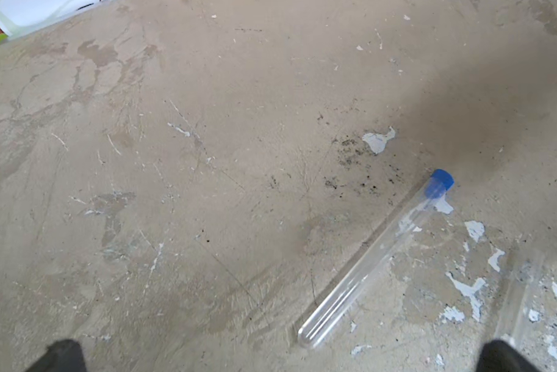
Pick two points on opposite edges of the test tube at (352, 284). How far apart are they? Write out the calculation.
Actual size ≈ 15.8 cm
Edge pixels: (302, 346), (446, 171)
Size in pixels = √((446 - 302)² + (346 - 171)²) = 227 px
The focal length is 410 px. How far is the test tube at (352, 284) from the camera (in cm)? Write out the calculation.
Depth = focal length · actual size / size in pixels = 410 · 15.8 / 227 = 28.5 cm
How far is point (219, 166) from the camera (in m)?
0.34
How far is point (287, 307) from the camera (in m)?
0.27
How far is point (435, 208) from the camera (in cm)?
31.2
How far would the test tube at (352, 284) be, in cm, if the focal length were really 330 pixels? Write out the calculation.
Depth = focal length · actual size / size in pixels = 330 · 15.8 / 227 = 23.0 cm
